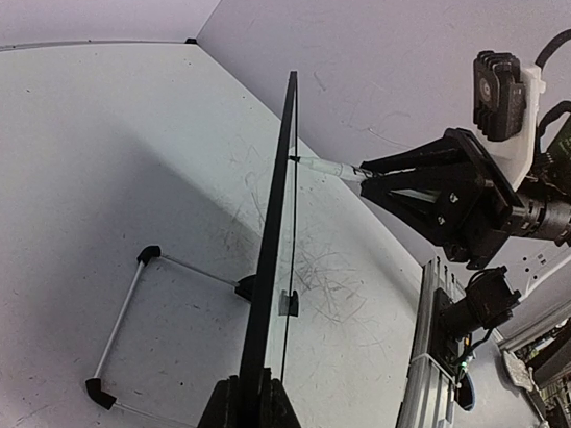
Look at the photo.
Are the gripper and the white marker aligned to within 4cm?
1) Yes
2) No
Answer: 2)
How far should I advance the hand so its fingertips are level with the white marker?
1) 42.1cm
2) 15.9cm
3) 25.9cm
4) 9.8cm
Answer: 2)
